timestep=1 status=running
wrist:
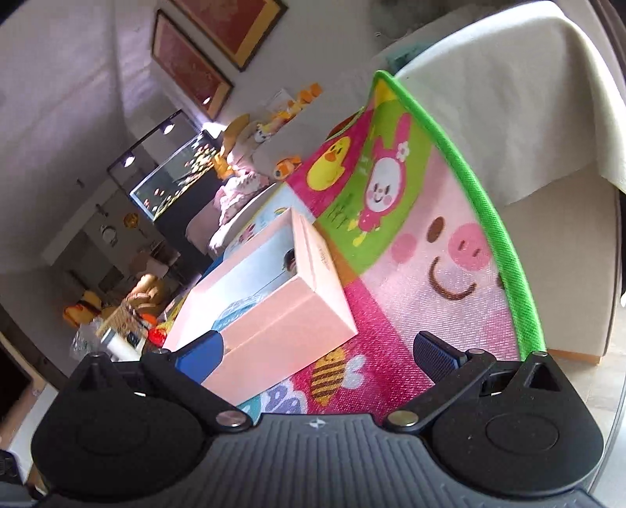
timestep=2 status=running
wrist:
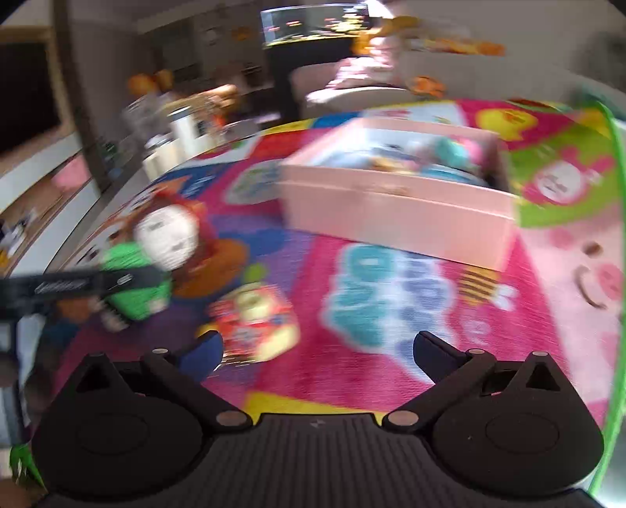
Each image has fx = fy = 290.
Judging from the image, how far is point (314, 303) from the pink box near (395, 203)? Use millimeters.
~91 mm

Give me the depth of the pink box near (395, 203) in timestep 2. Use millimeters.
~201 mm

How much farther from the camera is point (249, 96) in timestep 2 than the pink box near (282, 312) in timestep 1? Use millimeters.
3145 mm

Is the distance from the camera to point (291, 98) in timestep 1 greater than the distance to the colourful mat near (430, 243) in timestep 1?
yep

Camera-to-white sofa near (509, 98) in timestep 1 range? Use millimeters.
~195 mm

